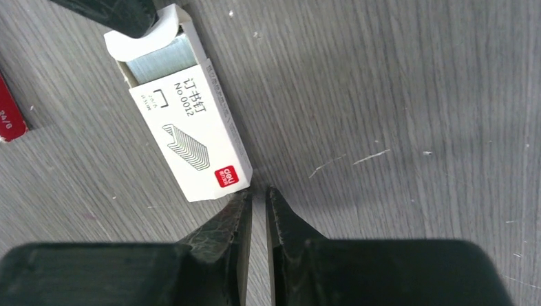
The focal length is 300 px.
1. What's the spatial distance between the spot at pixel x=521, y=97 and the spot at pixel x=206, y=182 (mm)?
Straight line: 133 mm.
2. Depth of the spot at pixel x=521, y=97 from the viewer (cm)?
Depth: 12.2 cm.
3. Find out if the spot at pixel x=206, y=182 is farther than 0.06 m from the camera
yes
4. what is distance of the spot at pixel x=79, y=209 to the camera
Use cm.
I'd estimate 16.1 cm.
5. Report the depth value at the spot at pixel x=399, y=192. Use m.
I'd say 0.146 m.
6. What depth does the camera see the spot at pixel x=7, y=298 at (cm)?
Looks like 2.9 cm.
